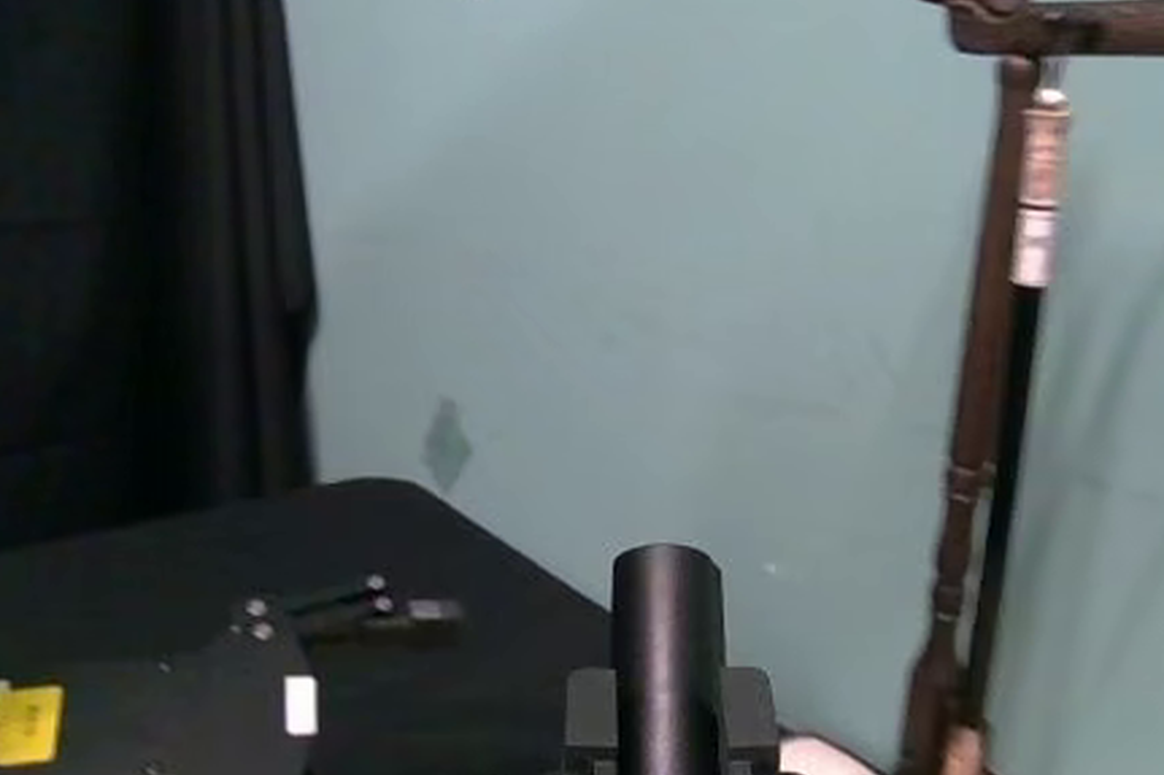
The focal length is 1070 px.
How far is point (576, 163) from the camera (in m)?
0.614
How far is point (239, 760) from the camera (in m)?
0.300
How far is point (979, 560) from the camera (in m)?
0.323
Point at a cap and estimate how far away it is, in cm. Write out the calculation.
Pixel: (673, 646)
Edge pixels: (617, 680), (722, 680)
Span in the image = 722 - 617 = 105 px
True span ≈ 1.6 cm
Distance = focal length * true span / span in the image = 1070 * 1.6 / 105 = 16.3 cm
